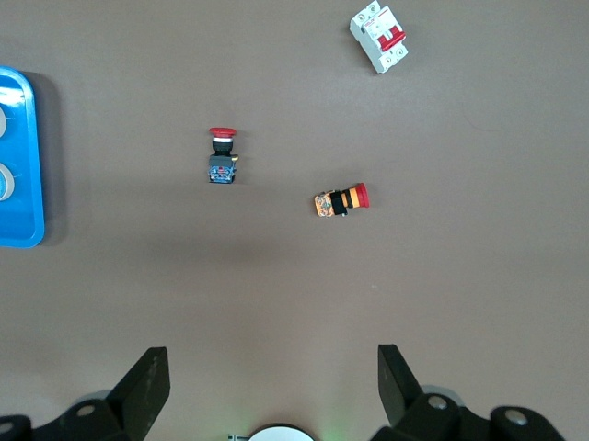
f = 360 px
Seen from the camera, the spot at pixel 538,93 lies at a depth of 50.2 cm.
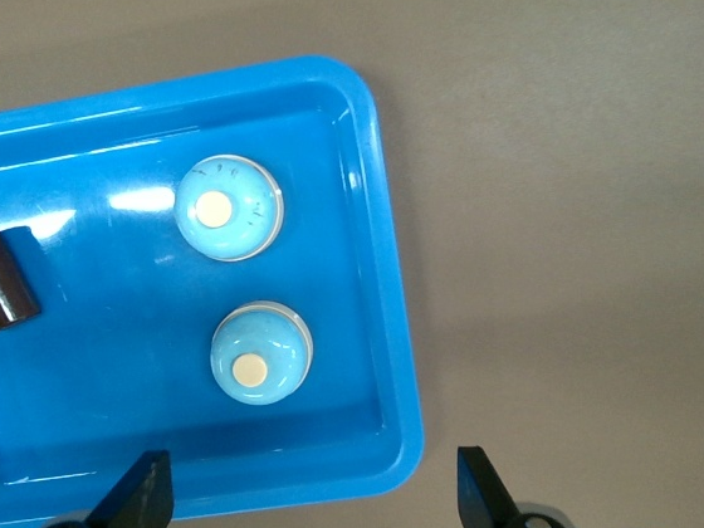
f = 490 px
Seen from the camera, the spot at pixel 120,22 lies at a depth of 29.9 cm.
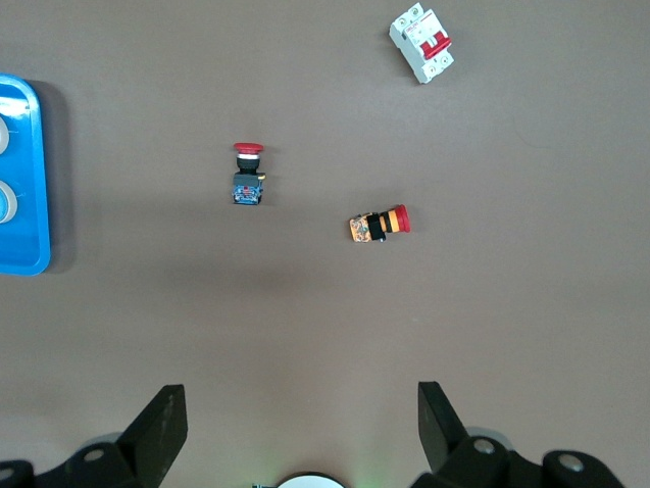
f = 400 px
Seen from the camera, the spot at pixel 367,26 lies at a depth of 48.9 cm.
